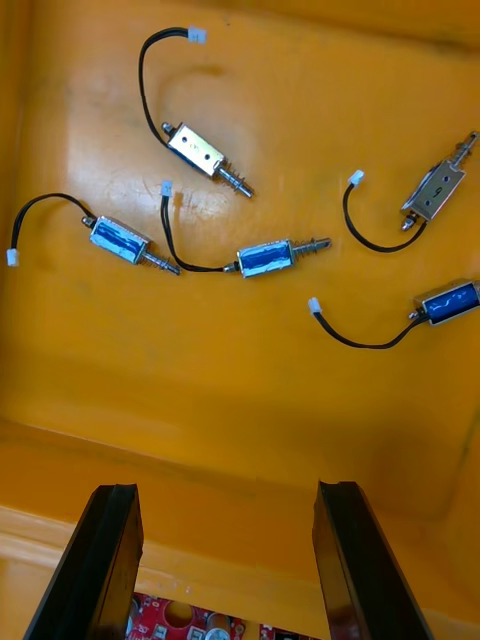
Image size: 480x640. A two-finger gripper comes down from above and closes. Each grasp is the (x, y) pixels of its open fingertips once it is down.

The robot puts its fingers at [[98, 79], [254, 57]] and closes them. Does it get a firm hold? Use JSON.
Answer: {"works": true}

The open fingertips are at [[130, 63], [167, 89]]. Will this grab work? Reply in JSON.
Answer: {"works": true}

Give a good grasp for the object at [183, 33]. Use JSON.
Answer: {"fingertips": [[125, 66], [170, 90]]}

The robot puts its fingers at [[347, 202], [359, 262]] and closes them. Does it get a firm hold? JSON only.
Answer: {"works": false, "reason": "finger_hits_object"}

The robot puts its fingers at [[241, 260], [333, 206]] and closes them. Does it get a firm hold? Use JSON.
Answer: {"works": false, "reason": "finger_hits_object"}

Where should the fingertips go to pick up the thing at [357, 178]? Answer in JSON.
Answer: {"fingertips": [[326, 242], [372, 215]]}

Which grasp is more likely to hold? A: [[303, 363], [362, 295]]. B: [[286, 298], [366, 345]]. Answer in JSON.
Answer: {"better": "A", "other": "slips"}

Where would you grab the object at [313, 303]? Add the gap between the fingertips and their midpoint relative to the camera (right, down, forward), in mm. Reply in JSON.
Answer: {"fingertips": [[318, 348], [349, 314]], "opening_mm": 27, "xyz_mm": [59, 12, 227]}

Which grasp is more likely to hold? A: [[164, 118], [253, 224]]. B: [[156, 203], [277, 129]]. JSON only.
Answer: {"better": "A", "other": "blocked"}

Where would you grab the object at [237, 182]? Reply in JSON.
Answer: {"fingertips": [[201, 187], [228, 146]]}

